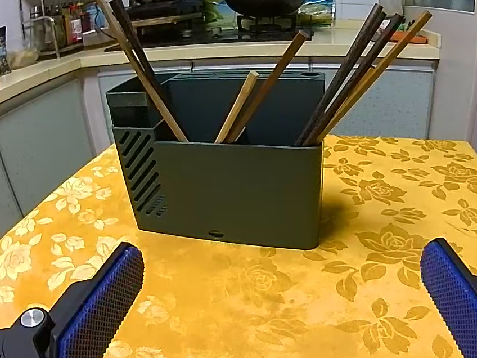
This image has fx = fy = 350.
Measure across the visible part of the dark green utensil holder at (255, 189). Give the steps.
Real span ≈ 17.2 cm
Edge pixels: (211, 239), (216, 72)
Apparent span = √((216 - 211)² + (239 - 72)²) = 167 px
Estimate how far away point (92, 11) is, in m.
1.35
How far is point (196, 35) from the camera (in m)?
1.22
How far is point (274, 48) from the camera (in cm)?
98.5
